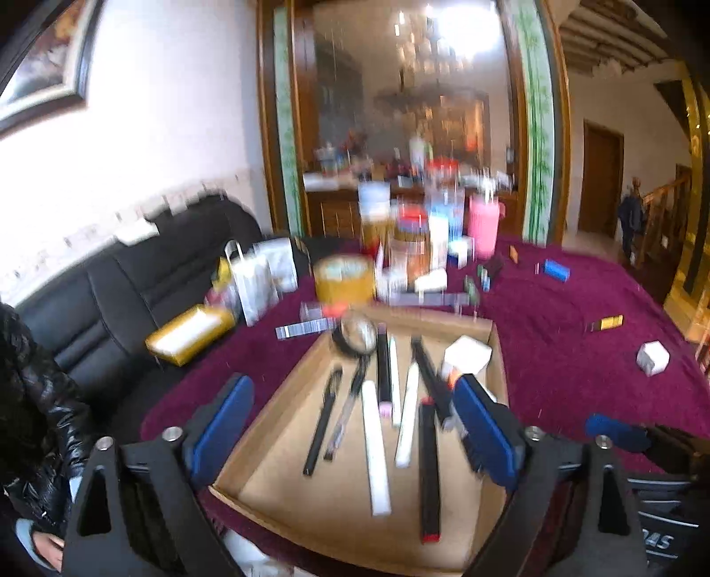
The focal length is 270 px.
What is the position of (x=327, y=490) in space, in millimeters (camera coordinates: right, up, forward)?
(-22, -160, 186)

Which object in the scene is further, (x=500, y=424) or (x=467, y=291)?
(x=467, y=291)

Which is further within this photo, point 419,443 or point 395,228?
point 395,228

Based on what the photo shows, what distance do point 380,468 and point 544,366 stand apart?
0.860 feet

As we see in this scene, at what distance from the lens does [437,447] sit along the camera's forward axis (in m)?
0.21

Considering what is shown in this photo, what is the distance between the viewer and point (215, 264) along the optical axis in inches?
46.69

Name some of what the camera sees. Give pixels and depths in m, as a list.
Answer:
- shallow brown cardboard tray (284, 471): 0.203 m
- thin black pen (323, 424): 0.244 m
- white marker pen (376, 448): 0.210 m

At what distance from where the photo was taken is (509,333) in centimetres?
36.5

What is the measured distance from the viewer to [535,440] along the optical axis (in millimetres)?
61

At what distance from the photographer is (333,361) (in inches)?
13.36

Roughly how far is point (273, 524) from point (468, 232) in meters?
0.70

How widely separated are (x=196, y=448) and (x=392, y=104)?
1676mm

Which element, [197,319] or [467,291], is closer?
[467,291]

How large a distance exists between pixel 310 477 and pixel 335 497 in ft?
0.10

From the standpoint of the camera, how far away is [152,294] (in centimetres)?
87.9

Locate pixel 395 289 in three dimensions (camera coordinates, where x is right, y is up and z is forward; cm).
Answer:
(7.4, 1.6, 47.5)

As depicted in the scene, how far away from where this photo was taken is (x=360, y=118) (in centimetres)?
136.9

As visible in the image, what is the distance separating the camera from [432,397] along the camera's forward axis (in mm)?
262
